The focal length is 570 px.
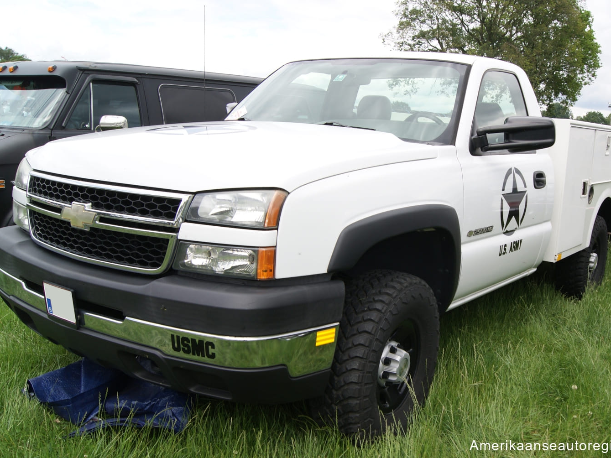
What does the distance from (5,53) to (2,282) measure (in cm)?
8408

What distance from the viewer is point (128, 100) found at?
20.0ft

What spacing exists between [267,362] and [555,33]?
37.0m

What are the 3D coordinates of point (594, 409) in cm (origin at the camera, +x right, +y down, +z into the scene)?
(138, 86, 270)

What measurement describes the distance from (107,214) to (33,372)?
4.43 ft

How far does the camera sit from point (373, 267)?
270cm

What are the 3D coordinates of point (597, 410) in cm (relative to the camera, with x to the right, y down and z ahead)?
(139, 86, 268)

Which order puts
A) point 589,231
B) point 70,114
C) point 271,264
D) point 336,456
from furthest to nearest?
1. point 70,114
2. point 589,231
3. point 336,456
4. point 271,264

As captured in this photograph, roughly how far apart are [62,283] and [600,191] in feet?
13.3

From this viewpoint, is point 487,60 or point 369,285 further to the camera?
point 487,60

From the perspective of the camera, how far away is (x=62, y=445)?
2.29 m

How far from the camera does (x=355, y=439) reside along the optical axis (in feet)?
7.54

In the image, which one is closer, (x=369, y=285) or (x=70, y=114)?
(x=369, y=285)

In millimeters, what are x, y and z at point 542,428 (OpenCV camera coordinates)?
(1094, 919, 2606)

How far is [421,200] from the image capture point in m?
2.52

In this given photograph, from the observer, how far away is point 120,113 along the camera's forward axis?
19.8 feet

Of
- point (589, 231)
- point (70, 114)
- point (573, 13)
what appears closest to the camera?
point (589, 231)

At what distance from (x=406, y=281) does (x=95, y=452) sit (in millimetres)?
1428

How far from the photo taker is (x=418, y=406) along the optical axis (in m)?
2.60

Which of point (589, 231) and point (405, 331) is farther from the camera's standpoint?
point (589, 231)

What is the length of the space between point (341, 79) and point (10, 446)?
254 cm

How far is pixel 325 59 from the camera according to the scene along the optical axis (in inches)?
147

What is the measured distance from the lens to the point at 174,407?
246 centimetres
